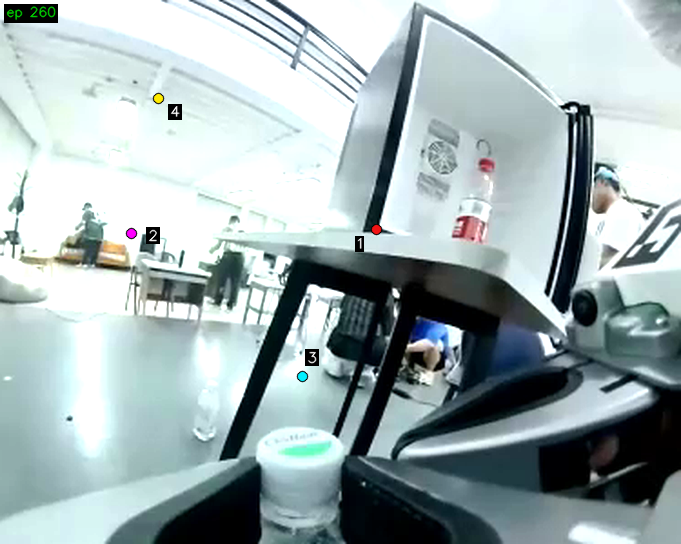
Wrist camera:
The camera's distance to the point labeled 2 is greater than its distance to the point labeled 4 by 2.69 m.
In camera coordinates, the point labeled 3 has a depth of 1.91 m.
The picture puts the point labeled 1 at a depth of 0.40 m.
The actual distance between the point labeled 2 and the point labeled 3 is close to 6.24 m.
